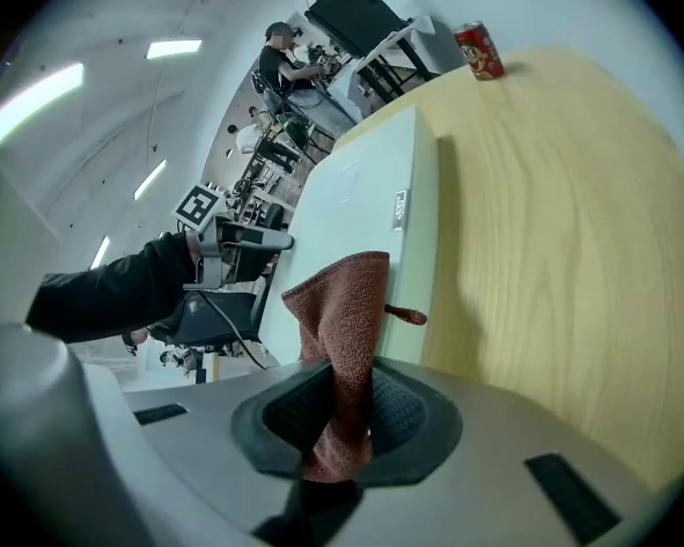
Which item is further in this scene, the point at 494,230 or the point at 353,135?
the point at 353,135

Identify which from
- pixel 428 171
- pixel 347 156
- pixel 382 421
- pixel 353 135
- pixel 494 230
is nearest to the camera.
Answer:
pixel 382 421

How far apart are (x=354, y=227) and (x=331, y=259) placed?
40 millimetres

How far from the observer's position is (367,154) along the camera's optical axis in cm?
18.3

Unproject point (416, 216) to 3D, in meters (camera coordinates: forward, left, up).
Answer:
(0.127, -0.058, 0.045)

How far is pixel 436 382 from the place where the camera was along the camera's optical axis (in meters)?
0.067

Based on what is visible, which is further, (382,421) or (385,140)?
(385,140)

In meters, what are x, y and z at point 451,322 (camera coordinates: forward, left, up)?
(0.126, -0.090, -0.041)

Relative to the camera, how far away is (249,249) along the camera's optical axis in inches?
11.02

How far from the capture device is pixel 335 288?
11.0cm

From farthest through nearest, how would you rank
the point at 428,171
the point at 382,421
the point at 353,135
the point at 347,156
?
the point at 353,135, the point at 347,156, the point at 428,171, the point at 382,421

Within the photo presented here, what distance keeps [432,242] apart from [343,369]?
0.129 m

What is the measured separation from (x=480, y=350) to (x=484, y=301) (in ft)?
0.126

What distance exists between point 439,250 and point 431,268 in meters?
0.023

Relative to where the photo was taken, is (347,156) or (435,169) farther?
(347,156)

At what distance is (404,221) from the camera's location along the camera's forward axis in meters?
0.119

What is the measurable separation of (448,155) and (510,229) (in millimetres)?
123

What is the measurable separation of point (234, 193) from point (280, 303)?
283.2 cm

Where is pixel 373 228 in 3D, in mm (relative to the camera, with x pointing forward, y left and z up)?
(141, -26, 38)

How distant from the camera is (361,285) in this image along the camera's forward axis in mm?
102

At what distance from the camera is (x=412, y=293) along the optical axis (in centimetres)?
12.2

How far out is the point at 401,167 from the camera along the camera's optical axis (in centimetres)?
13.7

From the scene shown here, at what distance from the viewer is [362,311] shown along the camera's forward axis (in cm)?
9.9
